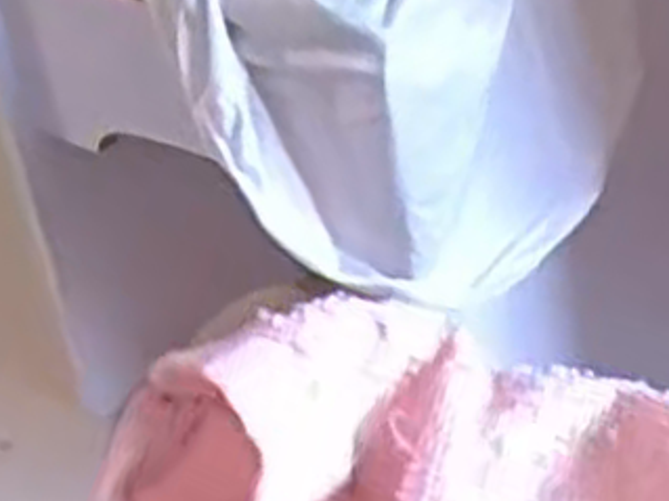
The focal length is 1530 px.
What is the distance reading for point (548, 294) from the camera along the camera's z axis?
811 millimetres

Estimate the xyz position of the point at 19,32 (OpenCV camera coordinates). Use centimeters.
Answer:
(-19.0, -13.3, 94.2)

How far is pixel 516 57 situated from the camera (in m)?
0.733

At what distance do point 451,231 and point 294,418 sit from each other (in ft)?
1.556

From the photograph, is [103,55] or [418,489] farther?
[103,55]

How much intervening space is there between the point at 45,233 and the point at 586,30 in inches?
16.83

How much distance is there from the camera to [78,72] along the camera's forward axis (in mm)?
980

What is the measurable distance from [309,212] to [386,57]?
0.105 metres

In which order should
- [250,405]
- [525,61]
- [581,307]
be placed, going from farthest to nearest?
[581,307], [525,61], [250,405]

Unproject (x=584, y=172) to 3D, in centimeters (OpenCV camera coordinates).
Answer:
(12.5, -3.9, 76.0)

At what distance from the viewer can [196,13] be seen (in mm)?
740

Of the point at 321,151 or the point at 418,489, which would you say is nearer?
the point at 418,489

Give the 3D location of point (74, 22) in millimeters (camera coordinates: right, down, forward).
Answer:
(-162, -143, 965)

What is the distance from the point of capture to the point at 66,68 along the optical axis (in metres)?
0.973

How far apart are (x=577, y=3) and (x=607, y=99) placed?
0.055 m

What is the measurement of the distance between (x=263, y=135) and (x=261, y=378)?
48.2cm

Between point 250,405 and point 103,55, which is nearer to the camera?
point 250,405

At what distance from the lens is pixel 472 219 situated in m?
0.745

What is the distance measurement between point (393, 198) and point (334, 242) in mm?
49

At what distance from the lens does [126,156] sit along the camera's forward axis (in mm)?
1017

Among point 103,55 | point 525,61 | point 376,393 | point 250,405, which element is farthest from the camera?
point 103,55

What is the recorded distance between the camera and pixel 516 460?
0.284 m

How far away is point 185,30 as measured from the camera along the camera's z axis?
2.442ft
